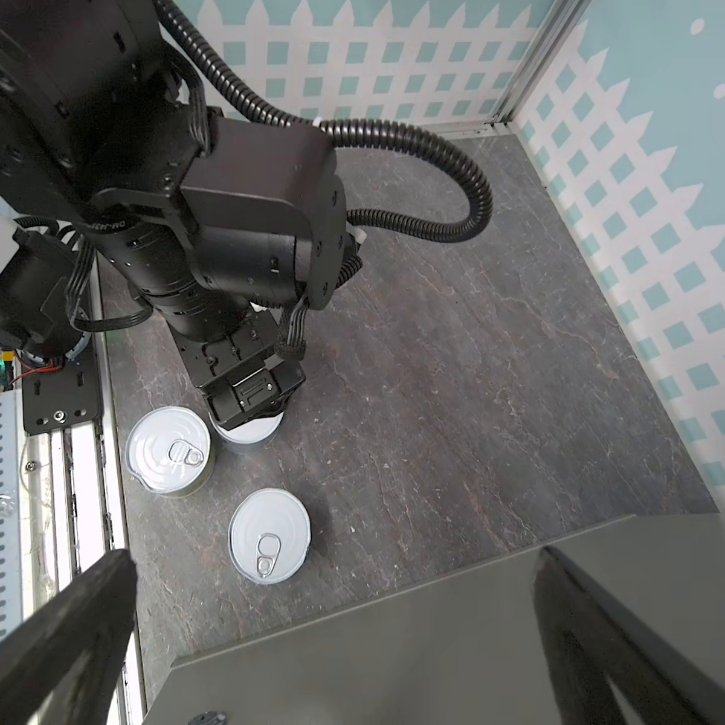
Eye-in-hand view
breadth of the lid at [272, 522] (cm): 7
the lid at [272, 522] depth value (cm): 37
